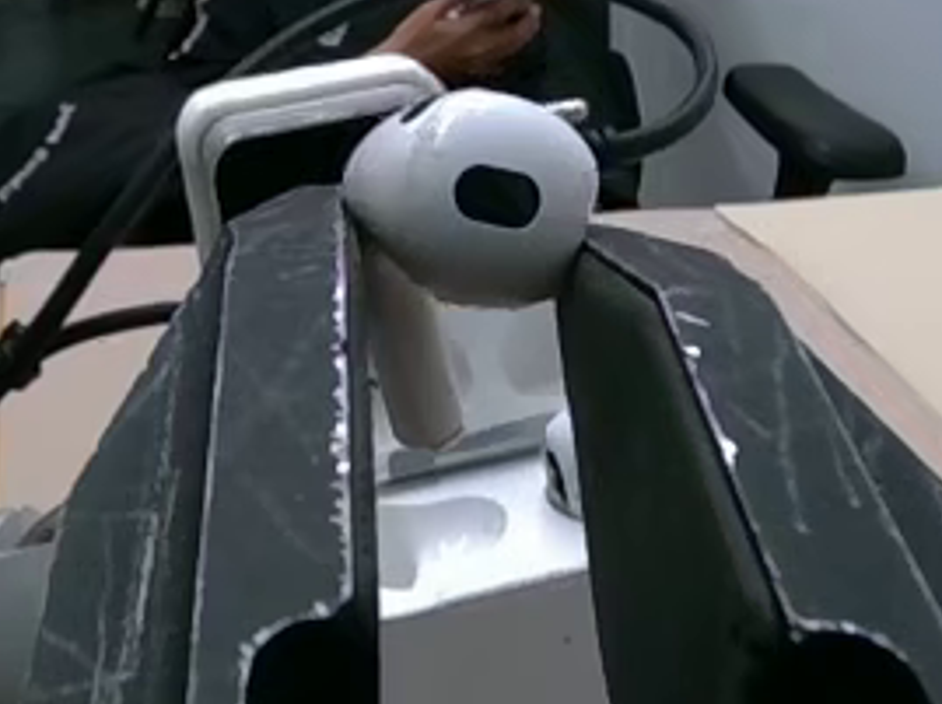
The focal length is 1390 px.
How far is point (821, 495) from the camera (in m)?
0.07
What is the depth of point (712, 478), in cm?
6.7
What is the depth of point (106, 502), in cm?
6.5
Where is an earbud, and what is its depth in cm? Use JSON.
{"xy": [474, 187], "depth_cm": 9.4}
